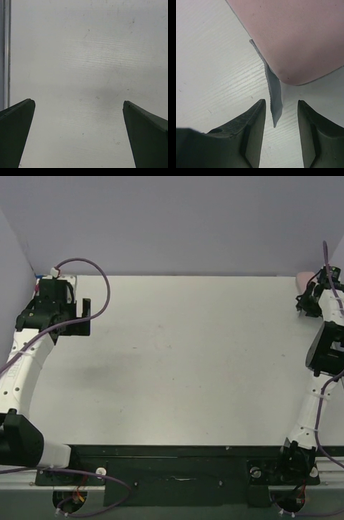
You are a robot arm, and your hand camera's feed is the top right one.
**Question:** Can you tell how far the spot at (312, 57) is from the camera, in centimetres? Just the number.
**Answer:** 9.6

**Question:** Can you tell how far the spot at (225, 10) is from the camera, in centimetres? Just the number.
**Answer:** 15.9

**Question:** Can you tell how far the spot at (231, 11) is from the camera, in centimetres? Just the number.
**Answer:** 15.7

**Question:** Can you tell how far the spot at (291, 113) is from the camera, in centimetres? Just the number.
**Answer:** 16.7

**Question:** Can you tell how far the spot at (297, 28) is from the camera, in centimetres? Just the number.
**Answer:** 9.3

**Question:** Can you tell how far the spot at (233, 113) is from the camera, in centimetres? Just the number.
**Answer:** 19.1

